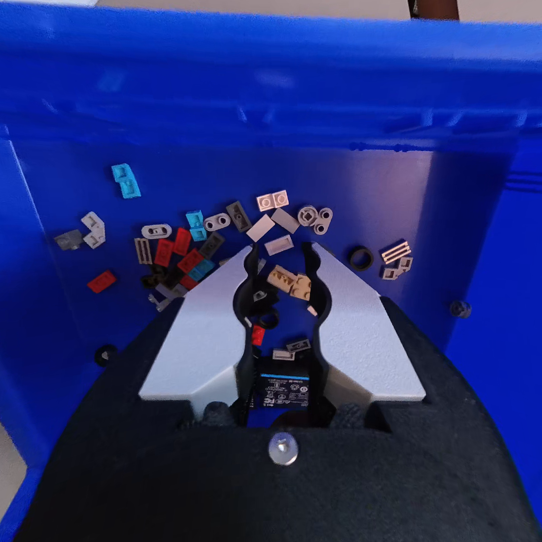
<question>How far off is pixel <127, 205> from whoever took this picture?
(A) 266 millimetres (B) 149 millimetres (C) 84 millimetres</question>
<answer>(B)</answer>
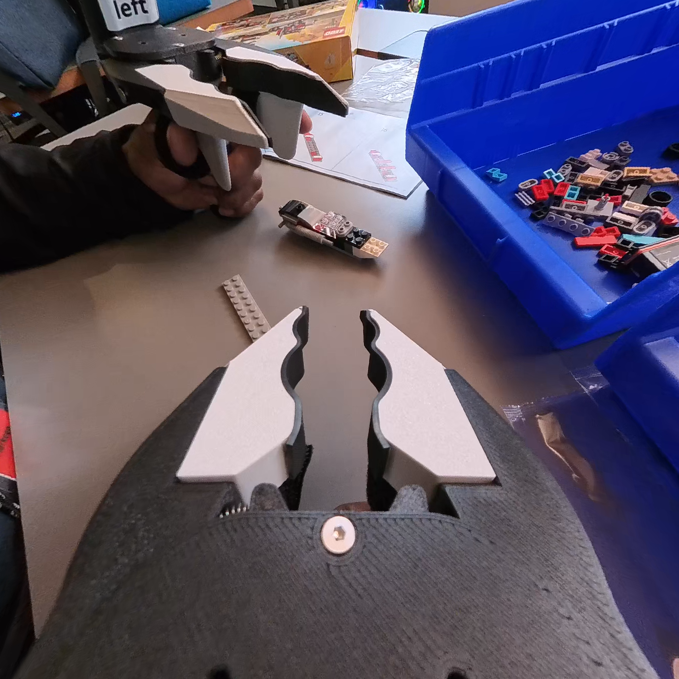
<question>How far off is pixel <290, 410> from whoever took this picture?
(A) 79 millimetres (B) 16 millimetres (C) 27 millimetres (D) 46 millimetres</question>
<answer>(A)</answer>
